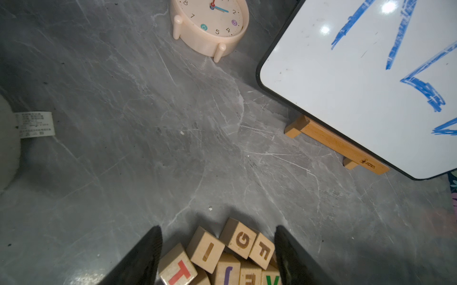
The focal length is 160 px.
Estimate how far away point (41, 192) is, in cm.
15.7
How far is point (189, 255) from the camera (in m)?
0.176
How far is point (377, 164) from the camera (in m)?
0.276
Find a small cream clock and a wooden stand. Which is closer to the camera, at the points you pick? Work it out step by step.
Small cream clock: pixel (210, 23), depth ≈ 24.0 cm
Wooden stand: pixel (356, 156), depth ≈ 26.6 cm
Depths: 24.0 < 26.6
Answer: small cream clock
